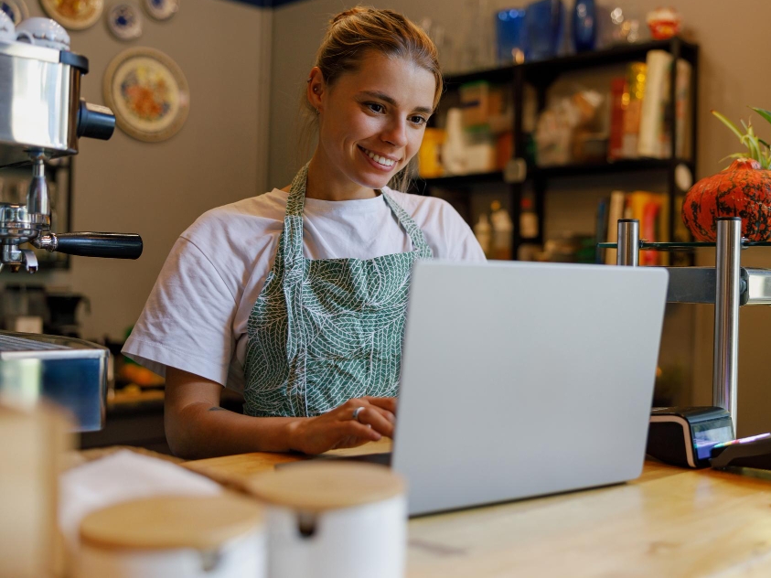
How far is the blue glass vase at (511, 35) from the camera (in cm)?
367.8
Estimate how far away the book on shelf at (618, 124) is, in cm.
330.3
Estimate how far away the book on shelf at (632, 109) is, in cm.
322.3
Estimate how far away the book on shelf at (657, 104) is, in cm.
312.7
